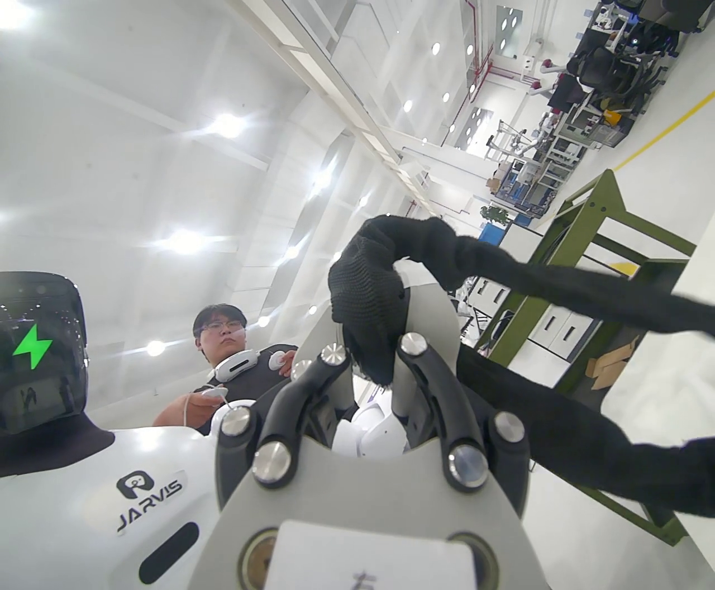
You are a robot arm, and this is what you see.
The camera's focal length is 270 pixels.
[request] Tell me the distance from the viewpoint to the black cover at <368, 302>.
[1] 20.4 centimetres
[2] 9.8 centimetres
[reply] 2
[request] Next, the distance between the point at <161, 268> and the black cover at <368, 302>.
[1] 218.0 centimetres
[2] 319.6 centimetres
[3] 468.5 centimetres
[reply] 2
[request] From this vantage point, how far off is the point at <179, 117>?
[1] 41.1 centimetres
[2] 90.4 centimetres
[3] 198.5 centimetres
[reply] 3
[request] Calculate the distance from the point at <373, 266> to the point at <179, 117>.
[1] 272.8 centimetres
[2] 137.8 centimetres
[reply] 1
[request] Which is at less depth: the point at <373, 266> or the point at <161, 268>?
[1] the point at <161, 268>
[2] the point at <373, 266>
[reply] 2
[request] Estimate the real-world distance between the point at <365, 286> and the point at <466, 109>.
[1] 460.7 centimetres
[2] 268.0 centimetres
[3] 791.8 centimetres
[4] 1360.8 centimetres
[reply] 3
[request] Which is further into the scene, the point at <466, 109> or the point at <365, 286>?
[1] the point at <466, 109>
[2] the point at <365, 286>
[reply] 1
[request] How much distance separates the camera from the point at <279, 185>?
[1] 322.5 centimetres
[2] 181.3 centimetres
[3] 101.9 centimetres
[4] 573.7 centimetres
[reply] 1
